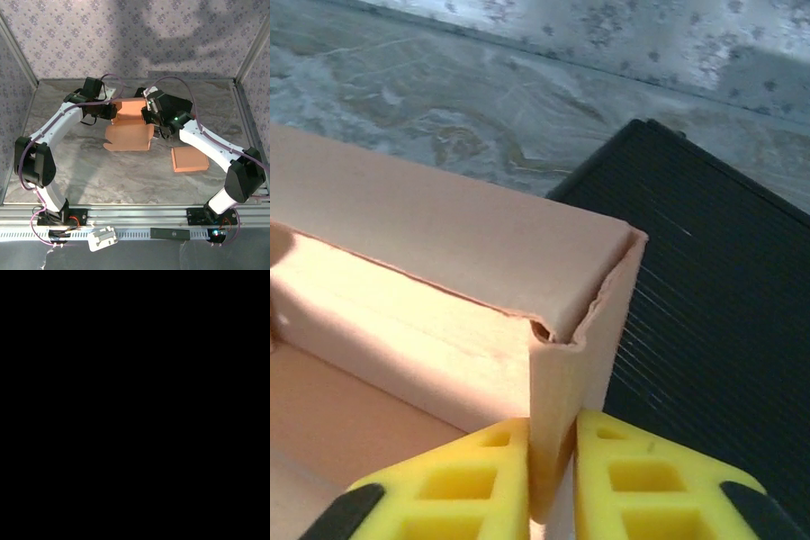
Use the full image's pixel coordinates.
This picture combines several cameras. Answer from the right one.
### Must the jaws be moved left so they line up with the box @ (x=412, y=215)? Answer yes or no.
yes

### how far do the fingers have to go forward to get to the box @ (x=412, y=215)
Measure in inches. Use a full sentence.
In the gripper's forward direction, the gap from the tips to the box @ (x=412, y=215) measures 0.6 inches.

